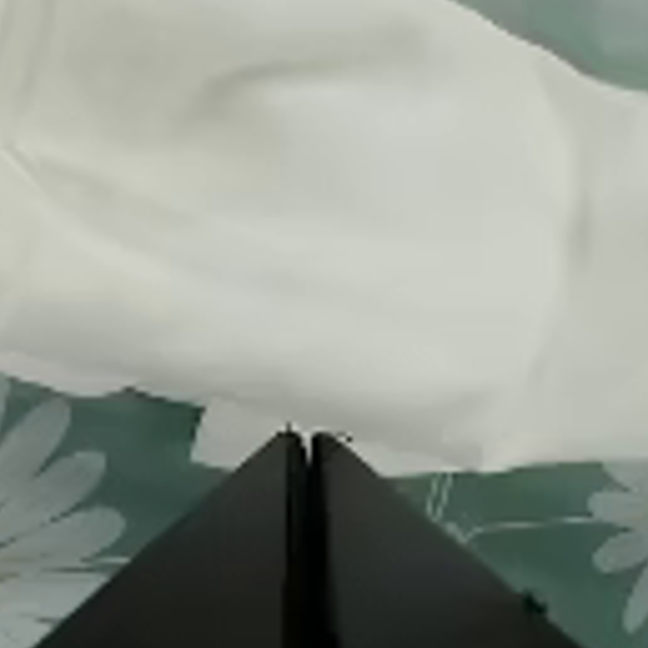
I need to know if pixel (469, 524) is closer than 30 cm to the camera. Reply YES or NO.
NO.
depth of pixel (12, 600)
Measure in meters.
Approx. 0.34 m.
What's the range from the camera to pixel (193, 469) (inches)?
Approx. 15 in.
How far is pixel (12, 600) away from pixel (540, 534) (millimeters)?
Approx. 200 mm.
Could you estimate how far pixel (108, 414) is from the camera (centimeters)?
Approx. 36 cm.
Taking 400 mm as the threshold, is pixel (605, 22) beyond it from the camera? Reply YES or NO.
YES.
